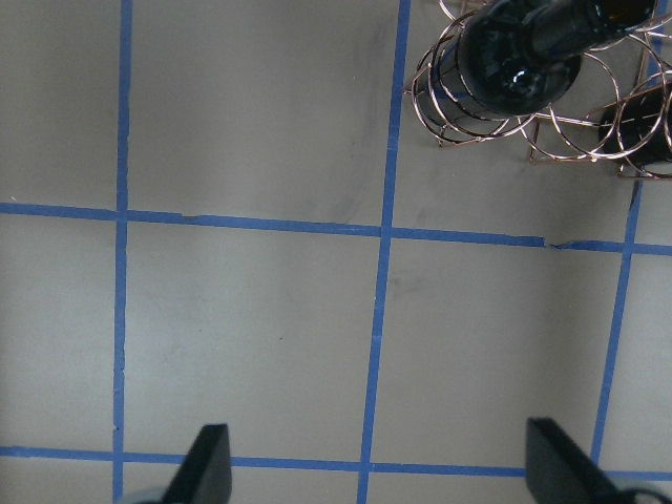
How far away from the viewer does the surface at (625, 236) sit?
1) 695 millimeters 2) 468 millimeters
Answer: 2
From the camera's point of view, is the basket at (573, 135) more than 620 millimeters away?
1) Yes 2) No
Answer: 2
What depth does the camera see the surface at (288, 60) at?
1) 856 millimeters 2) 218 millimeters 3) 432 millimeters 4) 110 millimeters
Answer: 3
